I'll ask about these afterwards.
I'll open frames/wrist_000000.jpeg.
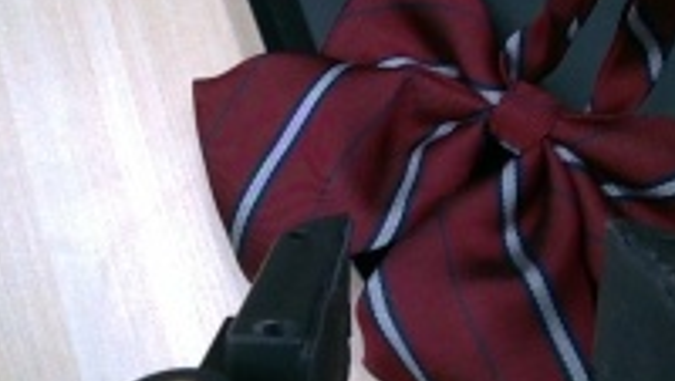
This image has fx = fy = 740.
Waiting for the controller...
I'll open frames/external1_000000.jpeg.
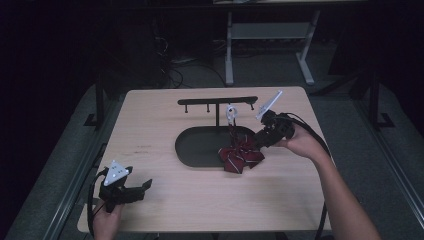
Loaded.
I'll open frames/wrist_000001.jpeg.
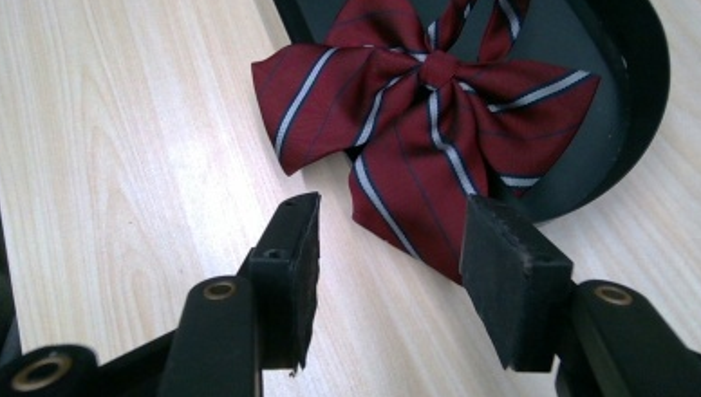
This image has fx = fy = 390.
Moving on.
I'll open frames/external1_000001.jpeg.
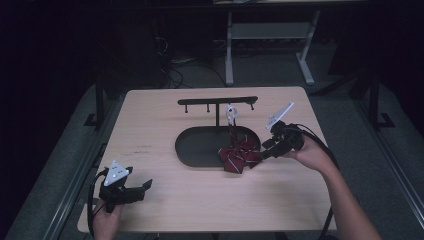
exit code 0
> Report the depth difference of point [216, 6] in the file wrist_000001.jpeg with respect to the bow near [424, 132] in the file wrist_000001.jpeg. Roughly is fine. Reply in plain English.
Taking the bow near [424, 132] in the file wrist_000001.jpeg as the reference, point [216, 6] in the file wrist_000001.jpeg is farther away by 7 centimeters.
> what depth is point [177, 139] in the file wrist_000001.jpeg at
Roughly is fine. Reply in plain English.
Point [177, 139] in the file wrist_000001.jpeg has a depth from the camera of 23 centimeters.
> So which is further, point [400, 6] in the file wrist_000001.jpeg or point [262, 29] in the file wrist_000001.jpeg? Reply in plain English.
Checking point [400, 6] in the file wrist_000001.jpeg against point [262, 29] in the file wrist_000001.jpeg, the farther from the camera turns out to be point [262, 29] in the file wrist_000001.jpeg.
